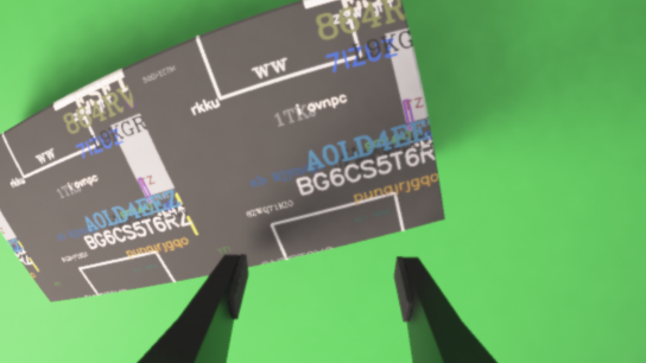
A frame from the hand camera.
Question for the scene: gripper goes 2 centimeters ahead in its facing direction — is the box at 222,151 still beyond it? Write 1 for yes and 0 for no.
0
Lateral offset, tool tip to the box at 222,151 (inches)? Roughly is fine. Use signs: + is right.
-1
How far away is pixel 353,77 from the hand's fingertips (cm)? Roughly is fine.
6
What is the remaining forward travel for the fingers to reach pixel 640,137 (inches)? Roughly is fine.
2
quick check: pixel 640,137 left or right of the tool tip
right
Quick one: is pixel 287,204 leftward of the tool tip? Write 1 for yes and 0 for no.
1
